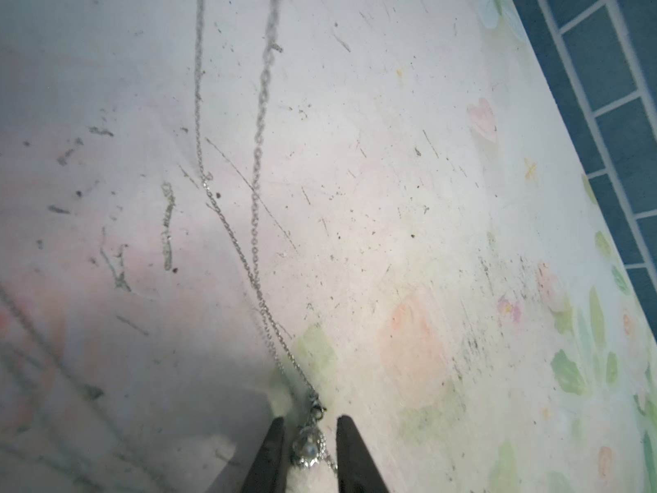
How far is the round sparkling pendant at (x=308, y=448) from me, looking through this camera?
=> 3.7 inches.
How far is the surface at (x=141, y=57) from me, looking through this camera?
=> 3.6 inches.
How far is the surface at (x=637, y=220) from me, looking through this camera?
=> 13.7 inches.
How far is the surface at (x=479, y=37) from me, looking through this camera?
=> 9.0 inches.
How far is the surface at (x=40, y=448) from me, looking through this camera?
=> 2.4 inches.
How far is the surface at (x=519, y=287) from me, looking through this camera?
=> 7.7 inches.
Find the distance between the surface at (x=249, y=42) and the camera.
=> 4.6 inches.
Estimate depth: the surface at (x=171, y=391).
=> 3.0 inches.
